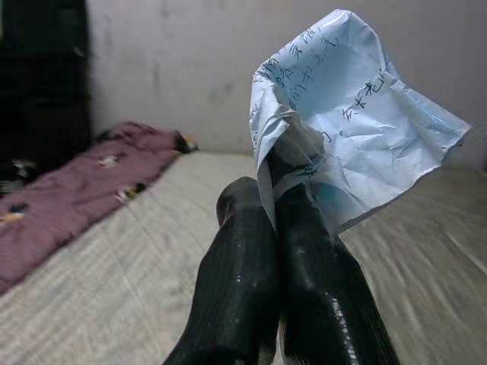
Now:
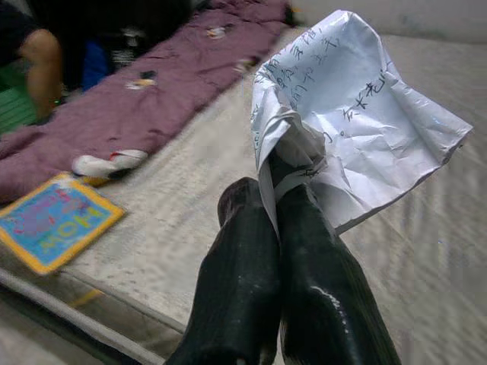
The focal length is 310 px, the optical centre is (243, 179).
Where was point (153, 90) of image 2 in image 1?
[16, 225]
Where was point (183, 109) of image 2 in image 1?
[42, 246]
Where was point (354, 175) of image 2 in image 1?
moved
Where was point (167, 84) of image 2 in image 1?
[35, 217]
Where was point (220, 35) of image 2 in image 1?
[109, 164]
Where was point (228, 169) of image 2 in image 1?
[71, 315]
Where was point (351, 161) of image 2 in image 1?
moved
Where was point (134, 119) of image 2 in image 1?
out of view
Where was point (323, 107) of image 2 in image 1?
moved
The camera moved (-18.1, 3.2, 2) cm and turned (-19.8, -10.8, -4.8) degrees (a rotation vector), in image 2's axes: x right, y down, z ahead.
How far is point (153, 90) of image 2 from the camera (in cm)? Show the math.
Match in image 1: (16, 225)
Lens distortion: small
Corrected for the turn = (16, 225) rotated by (19.8, 10.8, 4.8) degrees = (94, 102)
Shift in x = 94 - 153 = -59 px
Pixels from centre = 94 - 243 = -149 px
Depth = (focal length * move right - pixels from centre * move ahead) / shift = (310 * (-18.1) - (-149) * 2) / (-59) = (-5611 - (-298)) / (-59) = -5313 / (-59) = 90.1 cm
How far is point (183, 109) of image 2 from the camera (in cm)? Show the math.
Match in image 1: (42, 246)
Lens distortion: small
Corrected for the turn = (42, 246) rotated by (19.8, 10.8, 4.8) degrees = (118, 123)
Shift in x = 118 - 183 = -65 px
Pixels from centre = 118 - 243 = -125 px
Depth = (focal length * move right - pixels from centre * move ahead) / shift = (310 * (-18.1) - (-125) * 2) / (-65) = (-5611 - (-250)) / (-65) = -5361 / (-65) = 82.5 cm
